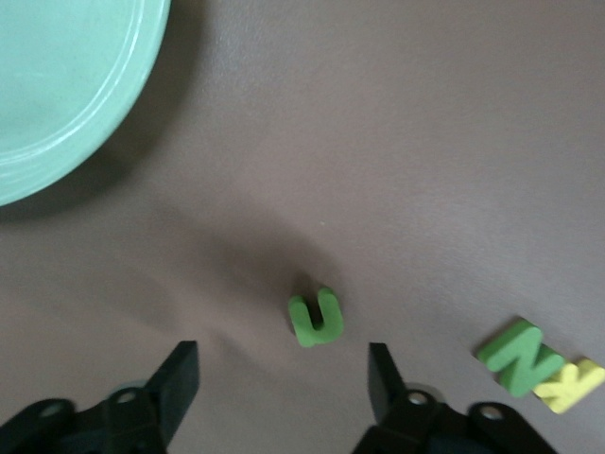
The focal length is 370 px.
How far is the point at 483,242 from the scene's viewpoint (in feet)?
0.573

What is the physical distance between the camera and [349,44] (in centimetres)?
15.4

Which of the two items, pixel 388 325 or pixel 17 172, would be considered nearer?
pixel 17 172

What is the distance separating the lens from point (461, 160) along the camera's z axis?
0.544ft

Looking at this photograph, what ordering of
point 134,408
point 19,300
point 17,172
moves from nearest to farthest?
point 134,408 < point 17,172 < point 19,300

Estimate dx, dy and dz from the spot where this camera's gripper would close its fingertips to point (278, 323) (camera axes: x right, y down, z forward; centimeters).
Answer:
(-0.3, -1.7, 1.5)

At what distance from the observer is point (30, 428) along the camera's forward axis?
9.5cm

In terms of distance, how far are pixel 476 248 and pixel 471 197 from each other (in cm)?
2.5

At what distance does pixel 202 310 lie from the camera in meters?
0.176

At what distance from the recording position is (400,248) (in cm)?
17.4

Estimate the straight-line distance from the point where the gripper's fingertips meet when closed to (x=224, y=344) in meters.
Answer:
0.034

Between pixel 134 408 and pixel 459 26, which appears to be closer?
pixel 134 408

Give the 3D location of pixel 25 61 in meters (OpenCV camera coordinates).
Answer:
(-0.112, -0.068, 0.146)

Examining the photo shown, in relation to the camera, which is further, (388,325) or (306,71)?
(388,325)

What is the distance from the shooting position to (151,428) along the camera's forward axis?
0.291 feet

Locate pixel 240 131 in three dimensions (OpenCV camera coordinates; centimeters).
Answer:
(-2.8, -4.3, 15.9)

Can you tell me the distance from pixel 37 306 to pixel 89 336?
0.027 m

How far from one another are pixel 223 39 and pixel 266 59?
0.019 m

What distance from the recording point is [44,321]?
174 millimetres

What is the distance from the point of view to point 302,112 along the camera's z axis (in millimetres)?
159

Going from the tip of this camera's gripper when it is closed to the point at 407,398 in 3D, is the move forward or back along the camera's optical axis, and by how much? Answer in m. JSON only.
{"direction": "back", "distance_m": 0.054}

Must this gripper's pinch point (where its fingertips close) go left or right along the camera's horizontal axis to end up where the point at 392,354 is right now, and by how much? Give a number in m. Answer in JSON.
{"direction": "right", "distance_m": 0.055}

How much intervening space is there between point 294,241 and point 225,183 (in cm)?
4.1

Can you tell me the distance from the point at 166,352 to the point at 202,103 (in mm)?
119

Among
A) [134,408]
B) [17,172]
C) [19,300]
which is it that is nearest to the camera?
[134,408]

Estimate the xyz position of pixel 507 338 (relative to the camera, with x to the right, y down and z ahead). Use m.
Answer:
(0.102, 0.054, 0.183)

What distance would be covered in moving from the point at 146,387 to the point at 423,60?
16.5cm
